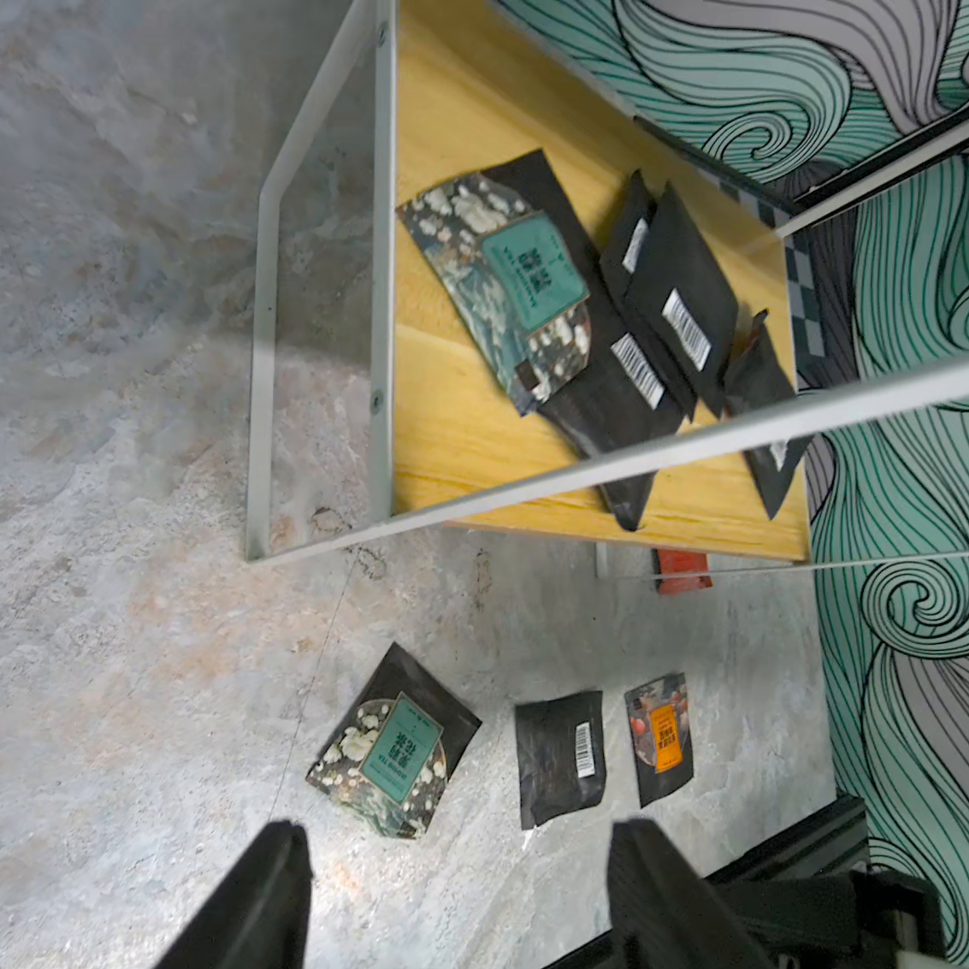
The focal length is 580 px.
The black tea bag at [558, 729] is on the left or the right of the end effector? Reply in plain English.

To reach the black tea bag at [558, 729], the hand has to go right.

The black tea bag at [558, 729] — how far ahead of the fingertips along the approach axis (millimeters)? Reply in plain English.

Looking down the gripper's axis, the fingertips are behind the black tea bag at [558, 729] by 249 millimeters.

